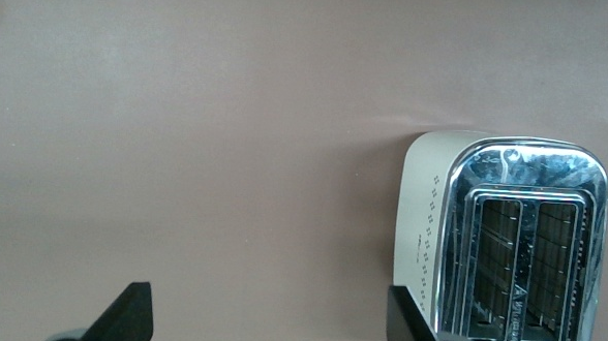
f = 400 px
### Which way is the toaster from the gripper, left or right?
right

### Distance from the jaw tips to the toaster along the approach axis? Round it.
8 inches

